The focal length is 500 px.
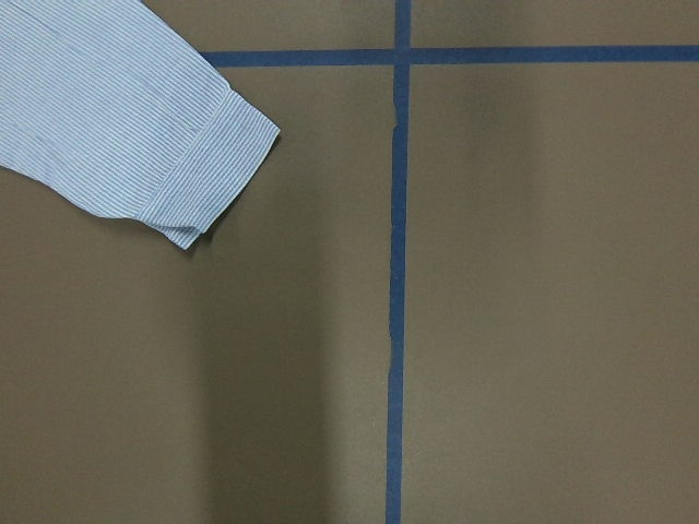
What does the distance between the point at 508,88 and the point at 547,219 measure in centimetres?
8.6

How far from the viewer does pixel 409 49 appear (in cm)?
32.1

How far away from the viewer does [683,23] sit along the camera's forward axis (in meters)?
0.309

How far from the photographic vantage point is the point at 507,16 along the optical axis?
31.6 cm

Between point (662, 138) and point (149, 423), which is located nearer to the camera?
point (662, 138)

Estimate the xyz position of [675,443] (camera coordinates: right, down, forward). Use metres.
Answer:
(0.208, 0.118, 0.322)

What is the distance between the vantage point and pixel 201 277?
1.108 feet

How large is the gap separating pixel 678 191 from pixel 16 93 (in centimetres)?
43.7

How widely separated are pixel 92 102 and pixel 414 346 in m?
0.269

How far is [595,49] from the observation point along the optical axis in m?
0.313

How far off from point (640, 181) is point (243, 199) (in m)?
0.253

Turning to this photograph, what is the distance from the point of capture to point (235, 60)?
0.329m

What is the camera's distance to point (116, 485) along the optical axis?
34.9 cm

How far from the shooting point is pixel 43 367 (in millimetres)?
348

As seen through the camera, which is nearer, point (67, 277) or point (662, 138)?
point (662, 138)

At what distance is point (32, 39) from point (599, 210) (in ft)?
1.275

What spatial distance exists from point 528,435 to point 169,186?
0.932 feet

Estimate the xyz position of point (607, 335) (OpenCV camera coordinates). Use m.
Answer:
(0.164, 0.048, 0.322)

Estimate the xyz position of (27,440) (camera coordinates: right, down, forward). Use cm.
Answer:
(-22.6, 12.6, 35.1)

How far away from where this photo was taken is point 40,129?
1.112 feet
